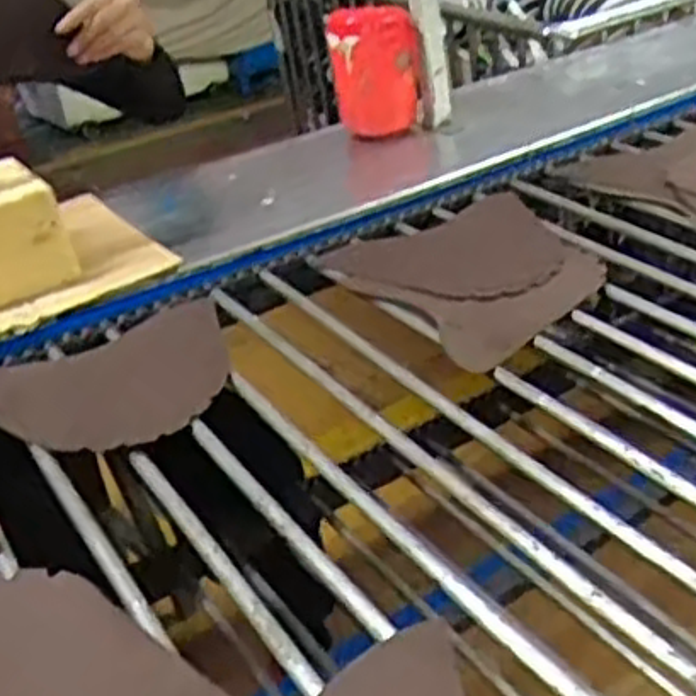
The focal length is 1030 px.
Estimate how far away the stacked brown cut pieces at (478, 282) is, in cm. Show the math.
Edges: (318, 262), (604, 281)
Actual size ≈ 29.8 cm
Size in the image = √((604 − 318)² + (281 − 262)²) = 287 px
Distance = focal length × actual size / size in the image = 1030 × 29.8 / 287 = 106.9 cm
